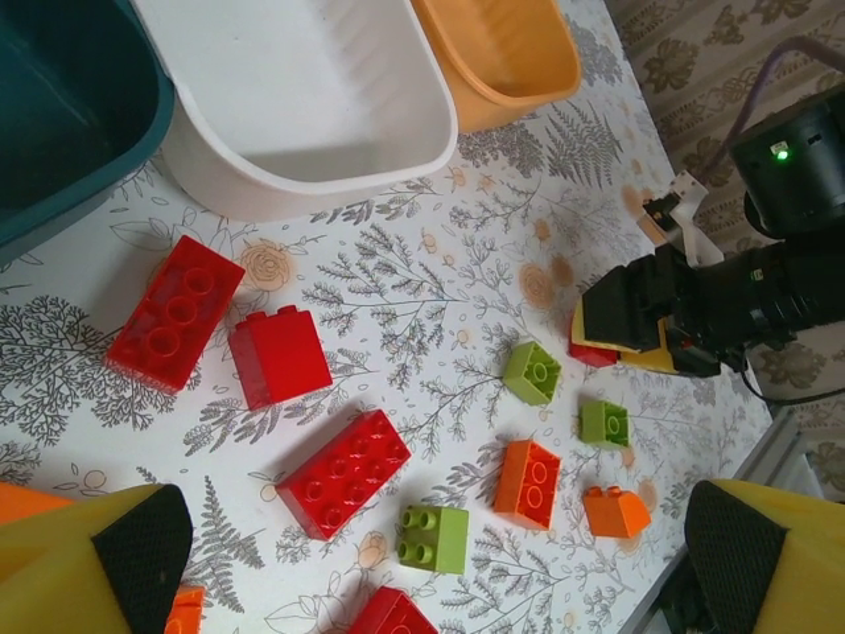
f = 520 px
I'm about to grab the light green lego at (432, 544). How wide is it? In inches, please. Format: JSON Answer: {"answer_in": 1.4}
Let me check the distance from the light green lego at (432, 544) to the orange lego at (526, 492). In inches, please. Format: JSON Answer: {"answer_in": 3.2}
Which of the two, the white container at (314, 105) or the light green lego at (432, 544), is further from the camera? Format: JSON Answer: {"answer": "white container"}
